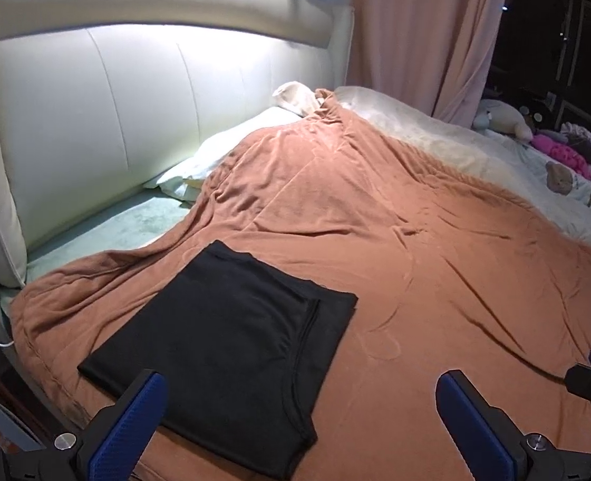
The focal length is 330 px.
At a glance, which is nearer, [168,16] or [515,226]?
[168,16]

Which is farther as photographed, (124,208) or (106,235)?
(124,208)

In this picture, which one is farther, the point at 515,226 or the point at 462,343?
the point at 515,226

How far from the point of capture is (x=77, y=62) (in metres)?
0.405

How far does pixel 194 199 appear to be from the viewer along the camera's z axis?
0.673 meters

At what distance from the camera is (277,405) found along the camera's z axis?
0.299m

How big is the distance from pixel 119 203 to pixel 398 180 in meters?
0.744

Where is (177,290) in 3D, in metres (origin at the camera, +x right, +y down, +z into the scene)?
(-0.164, 0.067, 0.426)

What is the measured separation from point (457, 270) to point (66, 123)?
2.552 ft

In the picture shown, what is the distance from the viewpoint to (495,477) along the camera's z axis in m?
0.056

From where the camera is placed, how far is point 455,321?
0.465 meters

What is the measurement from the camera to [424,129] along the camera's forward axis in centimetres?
115.4

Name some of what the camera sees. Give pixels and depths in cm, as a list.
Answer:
- orange blanket (428, 248): 65.5 cm

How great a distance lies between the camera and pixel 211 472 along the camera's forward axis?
232 millimetres

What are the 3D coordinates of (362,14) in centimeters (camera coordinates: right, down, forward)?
(32.9, -115.8, 133.3)

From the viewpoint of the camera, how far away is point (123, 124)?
21.00 inches

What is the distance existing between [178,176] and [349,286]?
437 mm

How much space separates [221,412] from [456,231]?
0.707 meters
